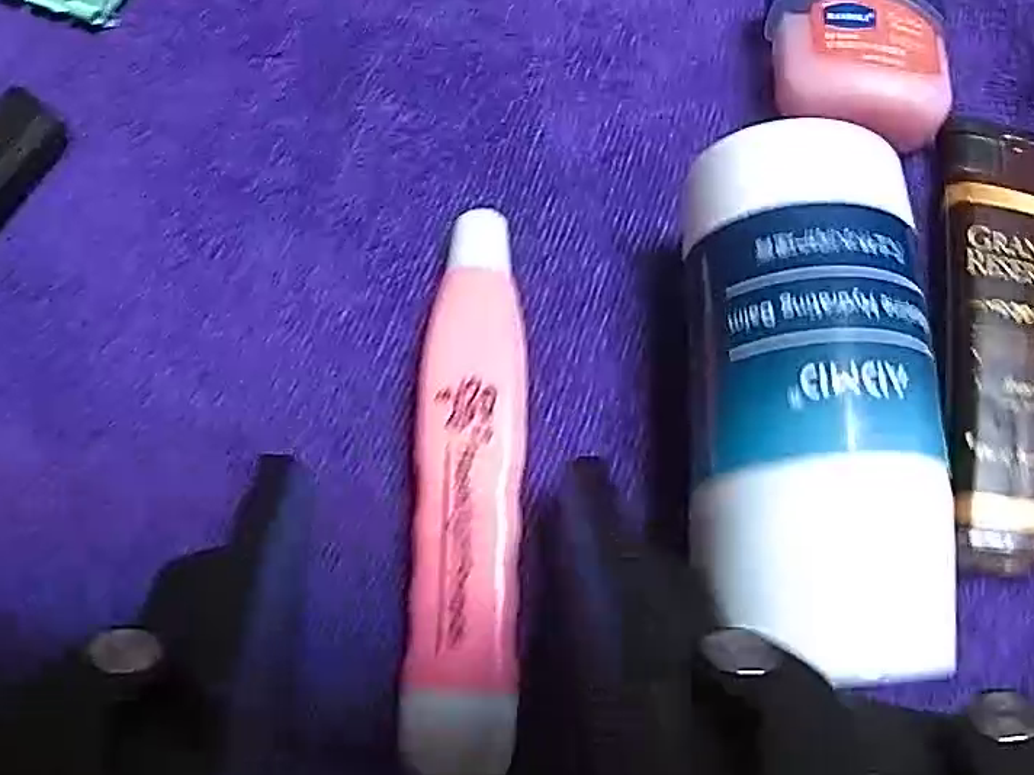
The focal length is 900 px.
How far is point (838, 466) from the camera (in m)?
0.092
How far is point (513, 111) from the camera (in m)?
0.160
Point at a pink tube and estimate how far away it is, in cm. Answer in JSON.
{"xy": [465, 486], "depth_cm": 12.0}
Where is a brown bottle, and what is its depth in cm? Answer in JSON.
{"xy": [1010, 341], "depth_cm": 11.8}
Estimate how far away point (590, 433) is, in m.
0.132
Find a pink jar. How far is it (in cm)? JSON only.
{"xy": [857, 51], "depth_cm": 13.8}
